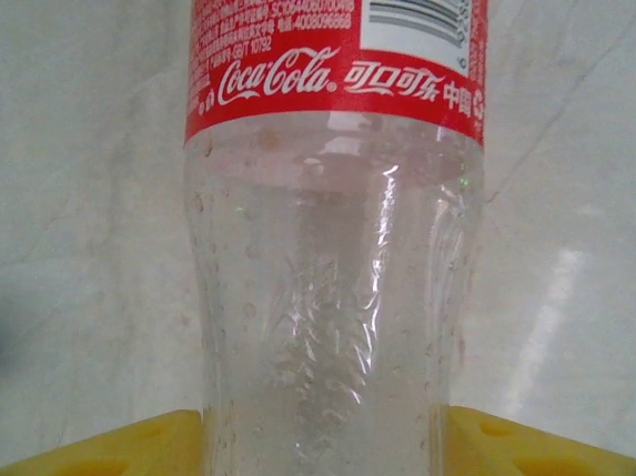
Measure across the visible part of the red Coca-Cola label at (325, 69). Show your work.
Physical size ~ 5.4 cm
Edge pixels: (190, 67), (484, 72)
Size in the image = sqrt((484 - 190)**2 + (72 - 67)**2) = 294 px
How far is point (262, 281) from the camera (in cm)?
7.9
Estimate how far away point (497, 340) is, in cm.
14.6
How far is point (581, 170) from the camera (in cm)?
14.8
